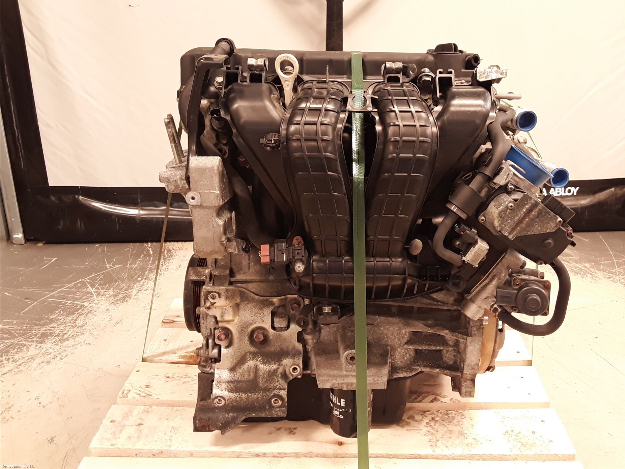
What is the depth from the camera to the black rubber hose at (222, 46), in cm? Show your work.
Edge pixels: (210, 53), (234, 53)
Physical span across the view ≈ 4.1 cm
Span in the image = 234 - 210 = 24 px
Focal length ≈ 560 px
Depth = focal length × physical span / span in the image = 560 × 4.1 / 24 = 95.7 cm
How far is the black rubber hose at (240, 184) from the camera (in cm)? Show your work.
Edge pixels: (203, 132), (260, 245)
Physical span across the view ≈ 20.6 cm
Span in the image = √((260 - 203)² + (245 - 132)²) = 127 px
Depth = focal length × physical span / span in the image = 560 × 20.6 / 127 = 90.8 cm
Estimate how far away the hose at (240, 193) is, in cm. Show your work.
Edge pixels: (203, 133), (261, 245)
Physical span across the view ≈ 20.5 cm
Span in the image = √((261 - 203)² + (245 - 133)²) = 126 px
Depth = focal length × physical span / span in the image = 560 × 20.5 / 126 = 91.1 cm
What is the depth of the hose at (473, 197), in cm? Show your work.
Edge pixels: (507, 107), (444, 260)
Physical span across the view ≈ 26.2 cm
Span in the image = √((507 - 444)² + (260 - 107)²) = 165 px
Depth = focal length × physical span / span in the image = 560 × 26.2 / 165 = 88.9 cm
